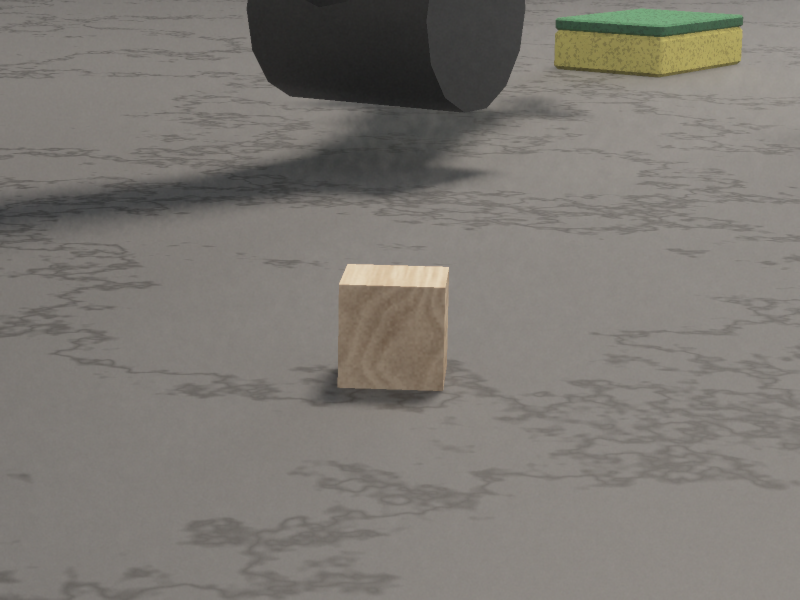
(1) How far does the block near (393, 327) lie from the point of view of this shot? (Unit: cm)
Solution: 42.7 cm
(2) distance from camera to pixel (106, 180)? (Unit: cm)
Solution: 69.1 cm
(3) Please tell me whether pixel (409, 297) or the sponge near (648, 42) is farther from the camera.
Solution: the sponge near (648, 42)
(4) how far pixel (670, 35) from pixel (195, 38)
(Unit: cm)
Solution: 30.2 cm
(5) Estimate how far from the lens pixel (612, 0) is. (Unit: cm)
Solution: 158.4 cm
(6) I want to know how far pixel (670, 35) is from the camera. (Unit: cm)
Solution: 104.3 cm
